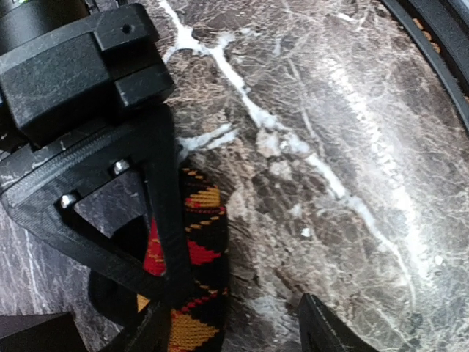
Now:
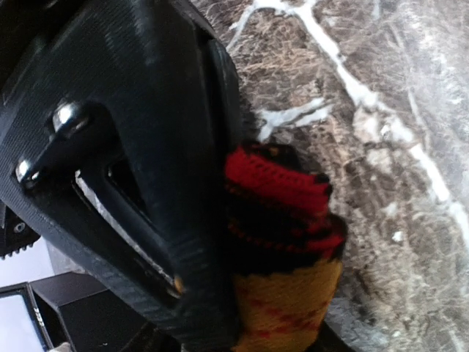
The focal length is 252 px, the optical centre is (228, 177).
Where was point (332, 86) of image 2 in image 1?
[238, 113]
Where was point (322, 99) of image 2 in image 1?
[229, 124]
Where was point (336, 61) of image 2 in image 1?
[242, 92]
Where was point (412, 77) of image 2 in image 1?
[305, 100]
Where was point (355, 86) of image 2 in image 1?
[257, 111]
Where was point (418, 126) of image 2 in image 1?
[312, 139]
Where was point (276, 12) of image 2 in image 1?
[194, 53]
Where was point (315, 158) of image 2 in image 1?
[225, 174]
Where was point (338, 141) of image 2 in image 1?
[244, 158]
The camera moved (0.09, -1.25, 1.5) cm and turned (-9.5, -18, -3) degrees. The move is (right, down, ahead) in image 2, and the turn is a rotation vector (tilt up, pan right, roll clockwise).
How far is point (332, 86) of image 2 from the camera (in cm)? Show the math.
Match in image 1: (238, 113)
Lens distortion: too large to triangulate
Estimated depth ≈ 9.4 cm
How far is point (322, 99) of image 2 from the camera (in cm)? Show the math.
Match in image 1: (229, 124)
Lens distortion: too large to triangulate
Estimated depth ≈ 9.7 cm
